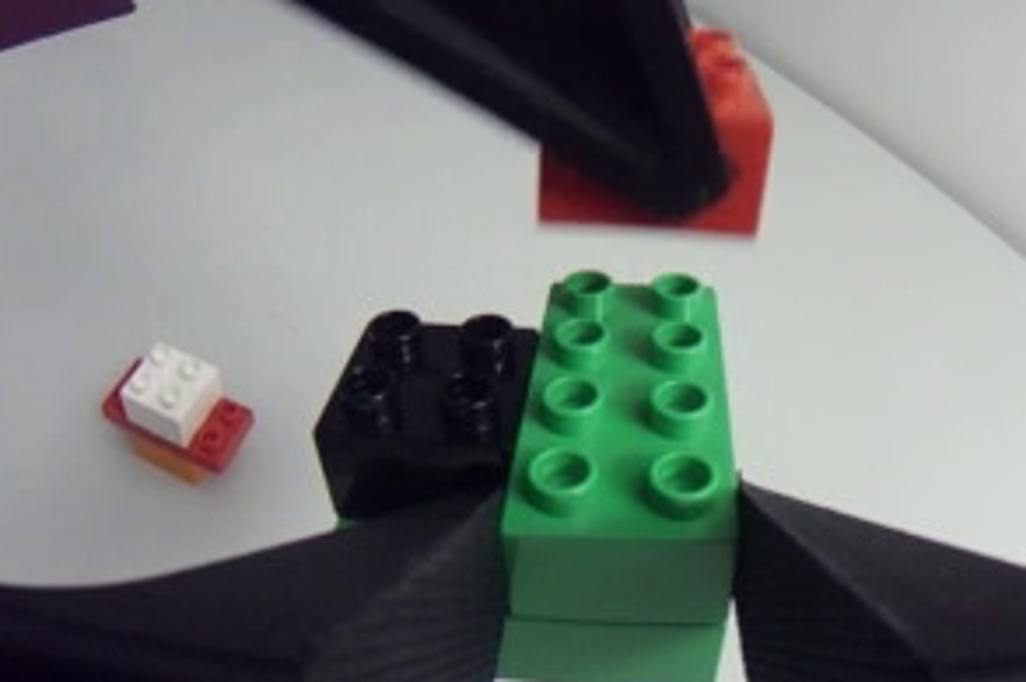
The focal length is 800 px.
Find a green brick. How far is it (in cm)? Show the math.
Position in the image: (618, 522)
Edge pixels: (516, 447), (730, 447)
Size in the image = 730 - 516 = 214 px
Real size: about 2.9 cm
Distance from the camera = focal length * real size / size in the image = 800 * 2.9 / 214 = 10.8 cm
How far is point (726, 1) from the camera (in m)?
0.81
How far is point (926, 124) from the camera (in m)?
0.70
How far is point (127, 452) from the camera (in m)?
0.30
